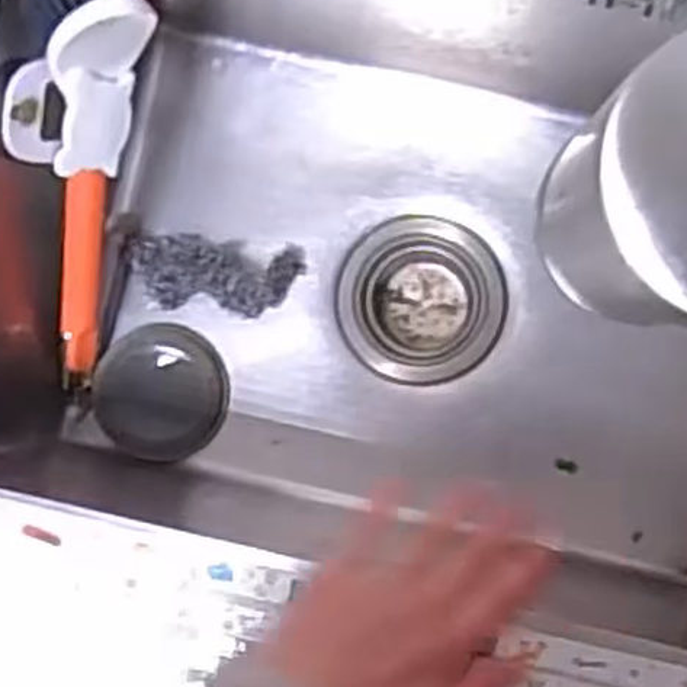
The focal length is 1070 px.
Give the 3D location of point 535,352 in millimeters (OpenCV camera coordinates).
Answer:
(126, 6, 693)

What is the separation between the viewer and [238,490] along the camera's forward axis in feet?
2.352

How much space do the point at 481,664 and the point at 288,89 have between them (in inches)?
15.75

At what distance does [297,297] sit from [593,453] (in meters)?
0.221

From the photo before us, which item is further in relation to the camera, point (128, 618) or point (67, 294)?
point (67, 294)

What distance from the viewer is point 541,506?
0.685 metres

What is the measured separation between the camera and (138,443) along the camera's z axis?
688 mm

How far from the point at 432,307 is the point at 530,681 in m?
0.322

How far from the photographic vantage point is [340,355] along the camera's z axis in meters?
0.706

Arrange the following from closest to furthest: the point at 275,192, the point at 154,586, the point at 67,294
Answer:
the point at 154,586 < the point at 67,294 < the point at 275,192

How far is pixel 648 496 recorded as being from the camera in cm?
66.8

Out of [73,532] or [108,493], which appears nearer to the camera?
[73,532]

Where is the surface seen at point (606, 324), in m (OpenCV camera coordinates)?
(0.169, -0.012, 0.677)

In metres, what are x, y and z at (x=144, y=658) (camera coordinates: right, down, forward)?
(-0.095, 0.151, 0.513)

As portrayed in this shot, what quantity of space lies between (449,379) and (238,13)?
0.284 metres

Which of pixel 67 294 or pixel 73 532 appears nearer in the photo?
pixel 73 532

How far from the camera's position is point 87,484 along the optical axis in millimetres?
702

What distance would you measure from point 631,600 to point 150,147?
0.429 m

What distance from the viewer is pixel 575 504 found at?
678 mm

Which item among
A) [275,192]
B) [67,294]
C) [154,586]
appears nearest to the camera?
[154,586]

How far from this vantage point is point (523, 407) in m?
0.694

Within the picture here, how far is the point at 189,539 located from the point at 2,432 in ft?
0.782

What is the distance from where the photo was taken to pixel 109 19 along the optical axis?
21.31 inches
